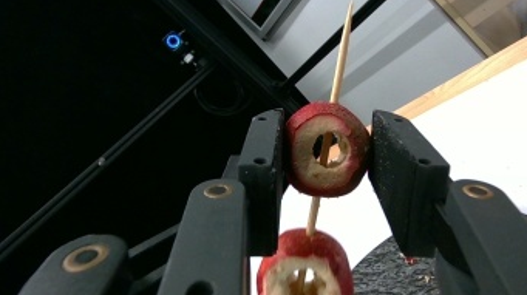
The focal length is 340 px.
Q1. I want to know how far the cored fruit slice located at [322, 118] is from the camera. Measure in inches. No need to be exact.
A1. About 4in.

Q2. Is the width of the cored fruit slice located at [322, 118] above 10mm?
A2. Yes.

